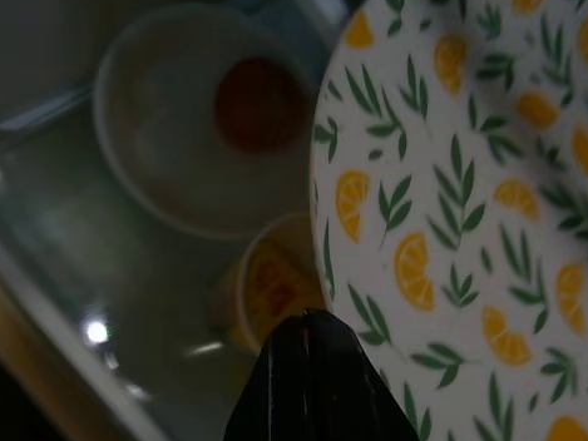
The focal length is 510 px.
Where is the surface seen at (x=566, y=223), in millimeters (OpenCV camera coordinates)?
(112, 1, 217)

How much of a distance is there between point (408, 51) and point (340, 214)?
75mm

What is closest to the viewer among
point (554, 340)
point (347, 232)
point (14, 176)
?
point (347, 232)

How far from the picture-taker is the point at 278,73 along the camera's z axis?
337 millimetres

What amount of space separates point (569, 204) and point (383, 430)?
0.601ft

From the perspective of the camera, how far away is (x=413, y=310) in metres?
0.156

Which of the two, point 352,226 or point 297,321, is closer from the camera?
point 297,321

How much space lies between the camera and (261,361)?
89 millimetres

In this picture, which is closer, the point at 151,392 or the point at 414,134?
the point at 414,134

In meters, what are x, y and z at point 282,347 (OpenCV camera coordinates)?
(-0.002, 0.023, 0.090)

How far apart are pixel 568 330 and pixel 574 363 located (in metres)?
0.013

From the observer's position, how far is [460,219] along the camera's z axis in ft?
0.590

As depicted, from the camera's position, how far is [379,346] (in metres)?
0.138

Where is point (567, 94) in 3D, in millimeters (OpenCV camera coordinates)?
(118, -54, 227)

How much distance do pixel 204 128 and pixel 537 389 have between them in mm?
238

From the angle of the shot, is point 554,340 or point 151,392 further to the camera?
point 151,392

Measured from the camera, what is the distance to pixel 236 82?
33.0 cm

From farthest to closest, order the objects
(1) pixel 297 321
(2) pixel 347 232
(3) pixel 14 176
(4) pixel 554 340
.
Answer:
(3) pixel 14 176, (4) pixel 554 340, (2) pixel 347 232, (1) pixel 297 321

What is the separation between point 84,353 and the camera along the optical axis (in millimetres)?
290

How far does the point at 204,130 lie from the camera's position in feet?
1.078

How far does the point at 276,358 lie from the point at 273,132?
0.262 m

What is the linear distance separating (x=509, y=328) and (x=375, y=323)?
0.070 m

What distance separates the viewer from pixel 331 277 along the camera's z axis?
0.448 feet
